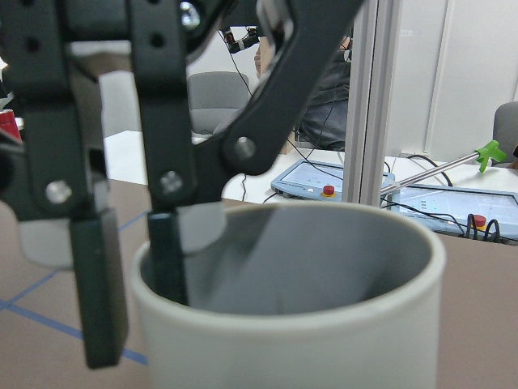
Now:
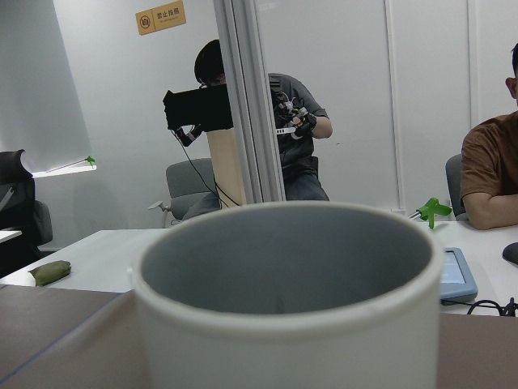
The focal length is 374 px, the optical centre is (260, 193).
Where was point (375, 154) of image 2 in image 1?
[411, 91]
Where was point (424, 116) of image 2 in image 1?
[472, 57]
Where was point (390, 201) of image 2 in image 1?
[414, 142]
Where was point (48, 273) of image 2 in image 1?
hidden
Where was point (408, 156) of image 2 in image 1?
[445, 97]
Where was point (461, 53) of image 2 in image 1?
out of view
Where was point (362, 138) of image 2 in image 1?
[401, 72]
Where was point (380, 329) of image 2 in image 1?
on the gripper
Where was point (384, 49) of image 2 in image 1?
out of view
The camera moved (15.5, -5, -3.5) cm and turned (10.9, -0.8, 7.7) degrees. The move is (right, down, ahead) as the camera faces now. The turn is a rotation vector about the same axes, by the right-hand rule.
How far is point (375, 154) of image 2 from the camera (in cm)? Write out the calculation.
In image 1: (411, 91)
Lens distortion: small
With the camera's turn undone = (411, 91) rotated by (-10.9, 0.8, -7.7) degrees = (401, 145)
Parallax in x = 401 - 375 = 26 px
Pixels from centre = 401 - 260 = 141 px
Depth = (focal length * move right - pixels from centre * move ahead) / parallax = (374 * 15.5 - 141 * (-3.5)) / 26 = (5797 - (-493.5)) / 26 = 6290.5 / 26 = 241.9 cm
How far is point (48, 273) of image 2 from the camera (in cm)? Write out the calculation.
In image 1: hidden, so can't triangulate
Estimated depth ~ 126.1 cm
